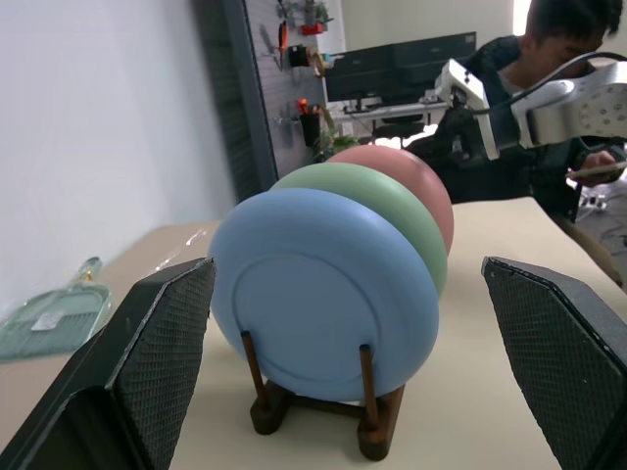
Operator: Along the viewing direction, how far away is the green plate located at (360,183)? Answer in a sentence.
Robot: The depth at the green plate located at (360,183) is 301 mm.
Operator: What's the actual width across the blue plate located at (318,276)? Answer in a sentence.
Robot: The blue plate located at (318,276) is approximately 175 mm in width.
